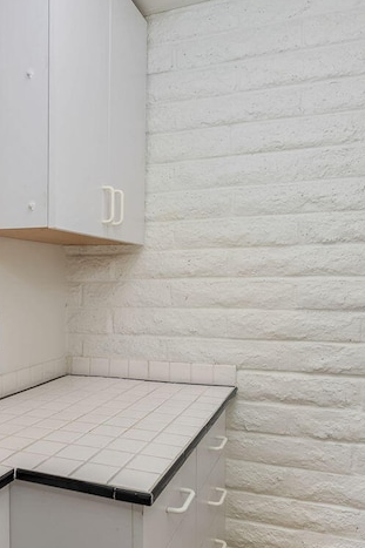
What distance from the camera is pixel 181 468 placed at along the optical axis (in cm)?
114

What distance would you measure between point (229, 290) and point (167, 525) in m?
0.95

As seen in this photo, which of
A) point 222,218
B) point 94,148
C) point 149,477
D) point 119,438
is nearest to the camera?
point 149,477

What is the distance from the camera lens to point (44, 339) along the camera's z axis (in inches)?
73.5

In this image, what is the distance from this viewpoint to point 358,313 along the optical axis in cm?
171

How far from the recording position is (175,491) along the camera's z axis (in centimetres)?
110

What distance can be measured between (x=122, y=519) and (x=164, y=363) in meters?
0.99

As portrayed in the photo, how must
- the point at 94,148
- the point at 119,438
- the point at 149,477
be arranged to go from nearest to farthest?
the point at 149,477, the point at 119,438, the point at 94,148

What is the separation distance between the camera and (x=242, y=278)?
183 centimetres

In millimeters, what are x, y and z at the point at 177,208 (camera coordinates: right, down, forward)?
(-27, -253, 1913)

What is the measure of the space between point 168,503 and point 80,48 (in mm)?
1257

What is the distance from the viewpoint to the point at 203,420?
4.49ft

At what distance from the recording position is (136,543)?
923 mm

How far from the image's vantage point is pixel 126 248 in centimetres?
197

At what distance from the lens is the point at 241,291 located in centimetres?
183

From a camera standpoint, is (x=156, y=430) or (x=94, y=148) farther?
(x=94, y=148)

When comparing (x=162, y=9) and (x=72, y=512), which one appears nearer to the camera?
(x=72, y=512)

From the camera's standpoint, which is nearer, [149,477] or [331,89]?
[149,477]

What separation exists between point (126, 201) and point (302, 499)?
1.23m

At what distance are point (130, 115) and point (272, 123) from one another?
515 millimetres

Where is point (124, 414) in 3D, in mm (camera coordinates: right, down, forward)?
(-174, 416, 1410)

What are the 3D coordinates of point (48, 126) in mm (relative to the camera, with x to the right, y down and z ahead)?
(-361, -392, 1277)

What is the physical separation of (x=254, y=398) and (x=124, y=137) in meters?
1.05
